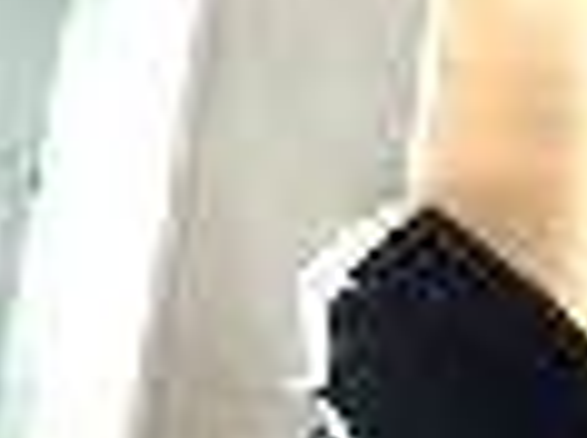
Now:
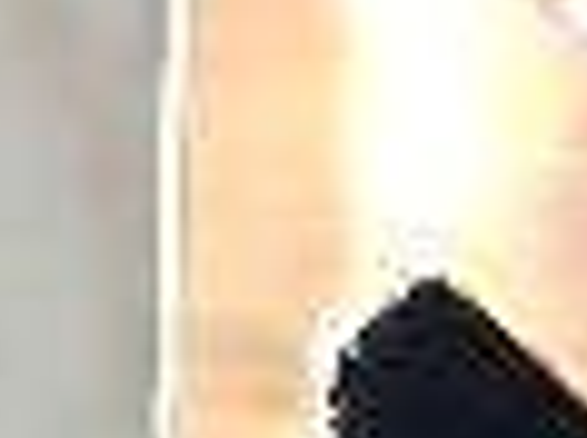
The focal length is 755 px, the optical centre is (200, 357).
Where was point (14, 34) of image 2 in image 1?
[353, 70]
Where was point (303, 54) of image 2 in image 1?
[535, 129]
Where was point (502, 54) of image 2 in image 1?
out of view
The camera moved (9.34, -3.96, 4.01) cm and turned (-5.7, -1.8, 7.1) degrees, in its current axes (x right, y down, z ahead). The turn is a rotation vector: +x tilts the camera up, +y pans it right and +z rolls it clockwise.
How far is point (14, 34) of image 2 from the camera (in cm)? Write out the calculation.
In image 1: (353, 70)
Lens distortion: too large to triangulate
Depth ≈ 18.7 cm
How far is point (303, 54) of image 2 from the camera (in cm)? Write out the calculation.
In image 1: (535, 129)
Lens distortion: too large to triangulate
Depth ≈ 21.6 cm
